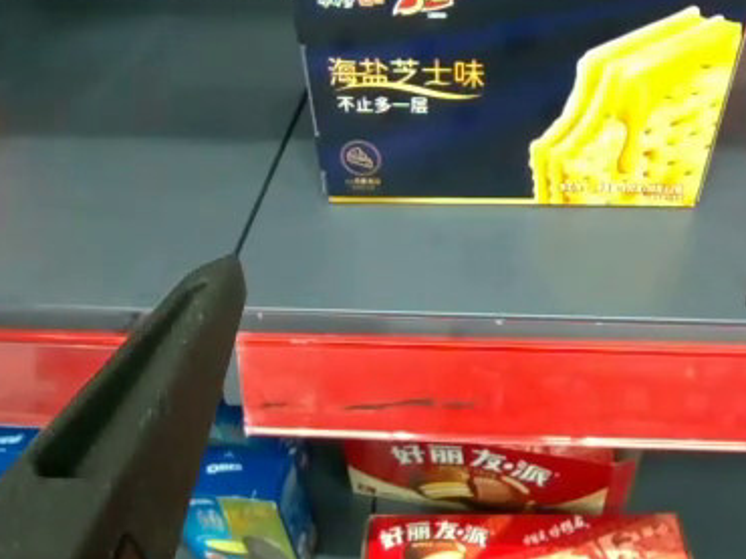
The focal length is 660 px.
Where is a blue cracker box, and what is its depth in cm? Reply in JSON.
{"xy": [531, 69], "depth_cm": 25.5}
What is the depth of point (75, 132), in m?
0.353
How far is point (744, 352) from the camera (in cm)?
23.5
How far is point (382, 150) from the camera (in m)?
0.281
